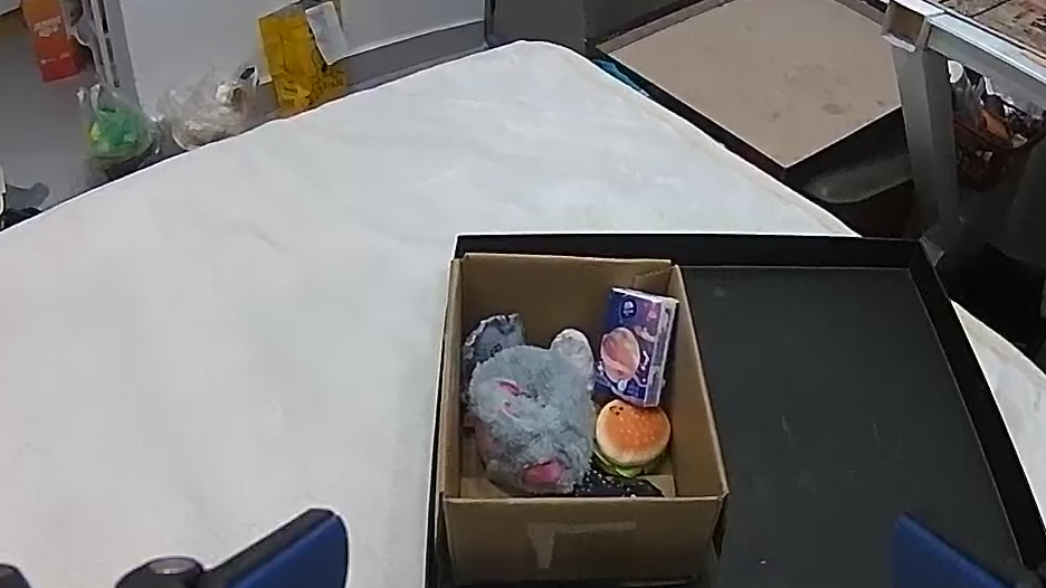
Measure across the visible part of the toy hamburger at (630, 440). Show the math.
True size ≈ 4.6 cm
Edges: (623, 475), (638, 407)
Size in the image = √((638 − 623)² + (475 − 407)²) = 70 px
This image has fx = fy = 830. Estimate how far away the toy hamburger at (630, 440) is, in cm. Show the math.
Depth = focal length × true size ÷ size in the image = 830 × 4.6 ÷ 70 = 54.5 cm
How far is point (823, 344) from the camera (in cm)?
66.0
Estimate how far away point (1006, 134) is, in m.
0.932
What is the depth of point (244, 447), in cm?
54.2
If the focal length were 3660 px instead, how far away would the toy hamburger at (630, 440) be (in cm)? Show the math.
Depth = focal length × true size ÷ size in the image = 3660 × 4.6 ÷ 70 = 240.5 cm
